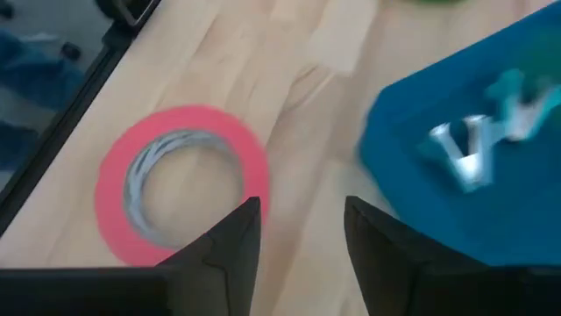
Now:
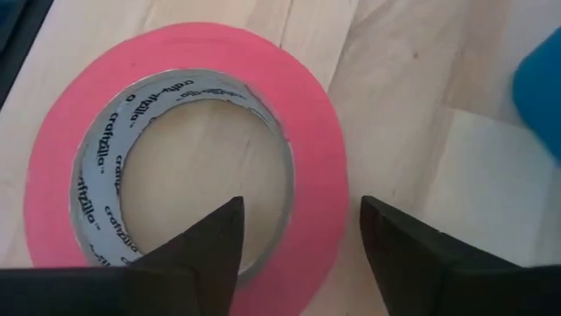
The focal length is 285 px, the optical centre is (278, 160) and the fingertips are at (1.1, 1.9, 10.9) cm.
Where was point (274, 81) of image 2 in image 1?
[237, 138]
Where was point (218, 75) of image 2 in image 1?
[208, 133]
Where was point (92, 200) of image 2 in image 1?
[131, 196]
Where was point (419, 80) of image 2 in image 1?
[313, 143]
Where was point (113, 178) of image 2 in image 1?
[140, 185]
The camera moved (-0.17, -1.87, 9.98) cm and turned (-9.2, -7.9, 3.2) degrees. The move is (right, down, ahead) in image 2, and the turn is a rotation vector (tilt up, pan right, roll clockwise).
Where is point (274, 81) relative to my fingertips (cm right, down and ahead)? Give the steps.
In image 1: (237, 138)
Lens distortion: small, but the shift is too small to rely on once the turn is undone
Estimated depth ≈ 10.0 cm
Right of the camera = (x - centre x) × depth / focal length = (274 - 278) × 10.0 / 285 = -0.1 cm
Down from the camera = (y - centre y) × depth / focal length = (81 - 160) × 10.0 / 285 = -2.8 cm
Offset = (right, down, depth) - fingertips = (-0.1, -2.8, 10.0) - (1.1, 1.9, 10.9) = (-1.2, -4.7, -0.9) cm
Would closing now pinch that exact spot? no
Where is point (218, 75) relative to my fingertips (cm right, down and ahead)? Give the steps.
In image 1: (208, 133)
Lens distortion: small
Without the rotation = (208, 133) rotated by (9.2, 7.9, -3.2) degrees = (245, 90)
Parallax in x = 245 - 218 = 27 px
Pixels from centre = 245 - 278 = -33 px
Depth = (focal length × move right - pixels from centre × move ahead) / parallax = (285 × (-0.17) - (-33) × 9.98) / 27 = (-48.45 - (-329.34)) / 27 = 280.89 / 27 = 10.4 cm
Right of the camera = (x - centre x) × depth / focal length = (218 - 278) × 10.4 / 285 = -2.2 cm
Down from the camera = (y - centre y) × depth / focal length = (75 - 160) × 10.4 / 285 = -3.1 cm
Offset = (right, down, depth) - fingertips = (-2.2, -3.1, 10.4) - (1.1, 1.9, 10.9) = (-3.3, -5.0, -0.5) cm
Would closing now pinch that exact spot? no
